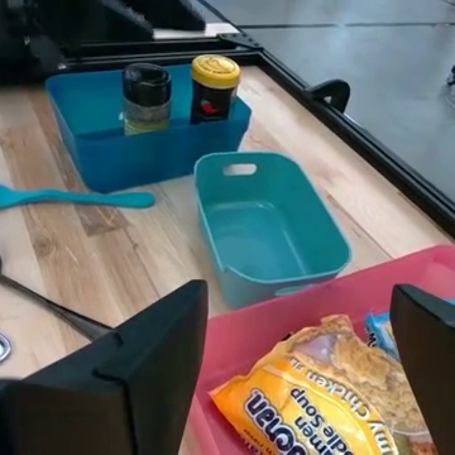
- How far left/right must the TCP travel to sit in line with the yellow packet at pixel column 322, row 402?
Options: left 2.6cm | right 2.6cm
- right 2.6cm
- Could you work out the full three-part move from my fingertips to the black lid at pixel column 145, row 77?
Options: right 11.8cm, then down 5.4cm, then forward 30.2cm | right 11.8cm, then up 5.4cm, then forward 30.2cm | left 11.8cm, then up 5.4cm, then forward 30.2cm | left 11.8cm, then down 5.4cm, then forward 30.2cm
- left 11.8cm, then up 5.4cm, then forward 30.2cm
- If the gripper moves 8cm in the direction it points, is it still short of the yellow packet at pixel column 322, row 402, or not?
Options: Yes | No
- Yes
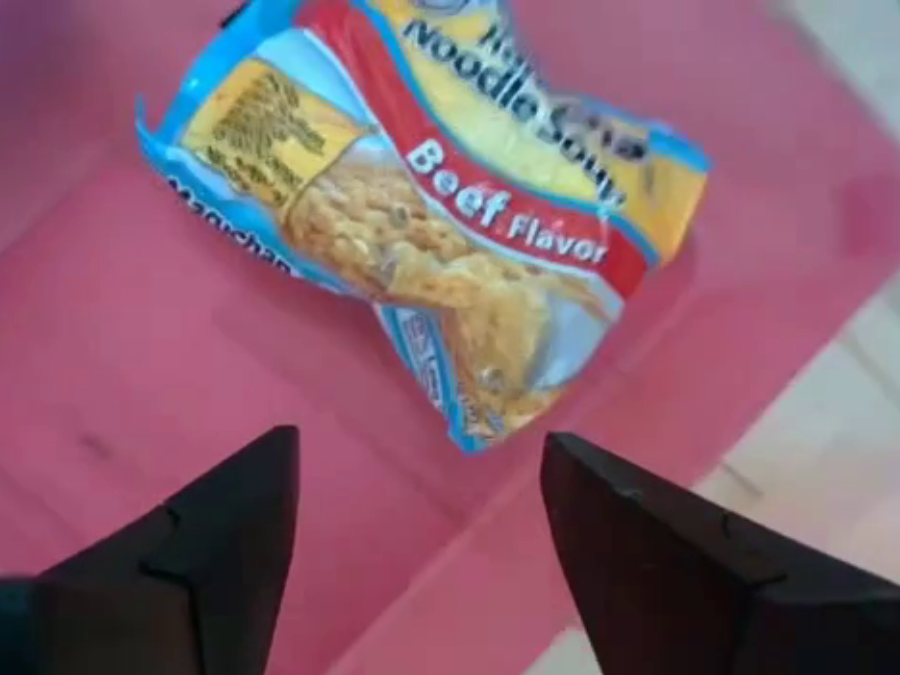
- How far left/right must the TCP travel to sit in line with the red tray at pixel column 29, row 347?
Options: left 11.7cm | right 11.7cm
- left 11.7cm
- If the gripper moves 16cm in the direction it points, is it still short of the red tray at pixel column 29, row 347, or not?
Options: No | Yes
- No
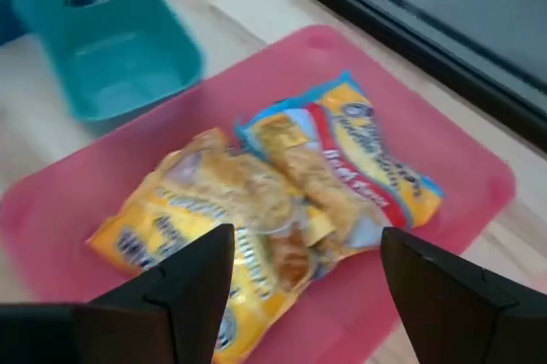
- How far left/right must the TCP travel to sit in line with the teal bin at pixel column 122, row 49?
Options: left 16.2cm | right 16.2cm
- left 16.2cm
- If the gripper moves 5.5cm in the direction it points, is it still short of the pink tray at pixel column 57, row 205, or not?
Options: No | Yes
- Yes
